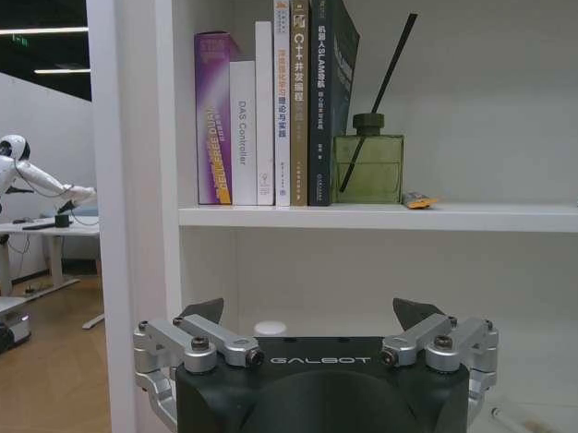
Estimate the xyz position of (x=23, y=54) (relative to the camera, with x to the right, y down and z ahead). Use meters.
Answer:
(-3.368, -2.051, 4.605)

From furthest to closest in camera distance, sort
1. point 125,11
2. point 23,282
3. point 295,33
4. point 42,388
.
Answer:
point 23,282 > point 42,388 > point 125,11 > point 295,33

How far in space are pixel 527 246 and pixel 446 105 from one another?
10.30 inches

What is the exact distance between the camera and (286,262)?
629 mm

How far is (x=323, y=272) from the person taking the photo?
2.045 ft

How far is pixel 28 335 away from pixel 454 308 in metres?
2.777

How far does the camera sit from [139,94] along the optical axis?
625mm

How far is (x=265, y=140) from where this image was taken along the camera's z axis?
1.392ft

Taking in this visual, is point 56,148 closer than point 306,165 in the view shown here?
No

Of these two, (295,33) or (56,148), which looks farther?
(56,148)

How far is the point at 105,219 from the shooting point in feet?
2.137

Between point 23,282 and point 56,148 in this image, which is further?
point 56,148

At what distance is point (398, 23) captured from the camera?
22.22 inches

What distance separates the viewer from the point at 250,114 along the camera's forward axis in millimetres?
428

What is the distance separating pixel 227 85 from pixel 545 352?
64.9 cm

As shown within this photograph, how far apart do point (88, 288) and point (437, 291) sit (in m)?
3.562

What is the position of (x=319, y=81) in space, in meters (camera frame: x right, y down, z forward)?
(0.035, -0.152, 0.410)

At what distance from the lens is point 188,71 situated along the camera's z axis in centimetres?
41.5

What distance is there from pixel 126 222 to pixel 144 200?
2.07 inches

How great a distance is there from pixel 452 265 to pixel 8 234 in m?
3.307

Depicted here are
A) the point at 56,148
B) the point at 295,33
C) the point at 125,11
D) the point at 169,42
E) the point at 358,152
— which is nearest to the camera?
the point at 169,42

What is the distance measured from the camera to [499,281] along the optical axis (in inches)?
23.25

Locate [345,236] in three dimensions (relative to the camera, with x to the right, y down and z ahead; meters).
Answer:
(0.096, 0.034, 0.612)
